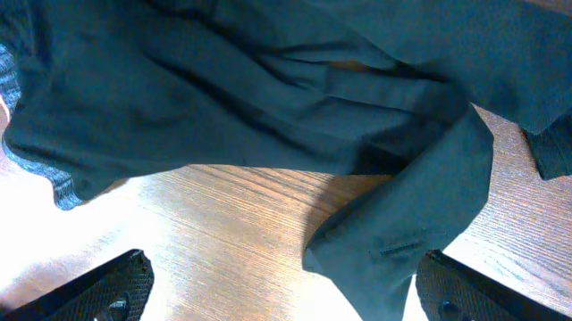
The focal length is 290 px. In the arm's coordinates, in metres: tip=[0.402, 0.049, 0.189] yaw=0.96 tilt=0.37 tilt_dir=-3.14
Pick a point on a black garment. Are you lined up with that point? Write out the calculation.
Black garment: at (170, 84)
Spot straight below the gripper: (327, 171)
Gap right in the picture ≈ -0.162 m
Gap up in the picture ≈ 0.085 m
Picture right, in the arm's axes = (cos(yaw), sin(yaw)) = (cos(0.96), sin(0.96)) = (0.574, 0.819)
Picture up, in the arm's axes = (-sin(yaw), cos(yaw)) = (-0.819, 0.574)
Move = gap right × picture right + gap up × picture up = -0.162 × (0.574, 0.819) + 0.085 × (-0.819, 0.574) = (-0.163, -0.084) m
New position = tip + move = (0.402, 0.049) + (-0.163, -0.084) = (0.239, -0.035) m
Distance to move = √((-0.163)² + (-0.084)²) = 0.183 m
Lined up (within 0.02 m)? 0.183 ≥ 0.02, so no
